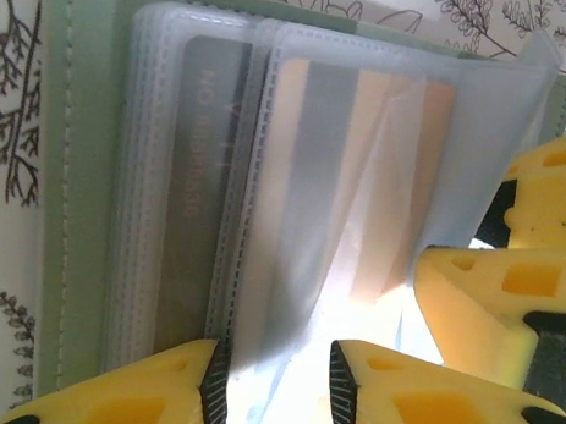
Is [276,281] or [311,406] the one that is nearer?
[276,281]

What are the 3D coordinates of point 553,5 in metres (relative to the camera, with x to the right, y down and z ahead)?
(0.084, -0.064, 0.146)

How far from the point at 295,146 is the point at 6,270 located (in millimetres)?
54

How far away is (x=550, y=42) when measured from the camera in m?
0.149

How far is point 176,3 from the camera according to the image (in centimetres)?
7.7

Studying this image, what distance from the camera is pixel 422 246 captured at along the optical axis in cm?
12.4

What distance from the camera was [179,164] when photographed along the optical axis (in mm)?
83

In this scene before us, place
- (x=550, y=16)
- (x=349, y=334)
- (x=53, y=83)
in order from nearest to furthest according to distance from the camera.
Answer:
(x=53, y=83), (x=349, y=334), (x=550, y=16)

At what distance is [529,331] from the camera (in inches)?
3.19

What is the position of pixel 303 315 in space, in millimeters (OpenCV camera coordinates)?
(5, 23, 108)

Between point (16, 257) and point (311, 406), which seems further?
point (311, 406)

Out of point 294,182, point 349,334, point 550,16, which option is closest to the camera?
point 294,182

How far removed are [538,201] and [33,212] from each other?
122 mm

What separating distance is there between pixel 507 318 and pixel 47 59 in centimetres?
8.8

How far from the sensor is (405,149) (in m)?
0.108

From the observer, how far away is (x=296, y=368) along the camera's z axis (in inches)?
4.48

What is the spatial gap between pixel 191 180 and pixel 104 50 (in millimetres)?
26

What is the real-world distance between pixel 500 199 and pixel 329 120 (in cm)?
7.0

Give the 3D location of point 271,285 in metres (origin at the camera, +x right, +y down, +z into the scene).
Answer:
(-0.002, 0.015, 0.100)

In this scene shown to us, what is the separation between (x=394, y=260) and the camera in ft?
0.391

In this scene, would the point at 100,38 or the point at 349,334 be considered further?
the point at 349,334

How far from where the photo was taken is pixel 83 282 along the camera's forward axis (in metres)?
0.086

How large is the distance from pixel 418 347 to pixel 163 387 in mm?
88
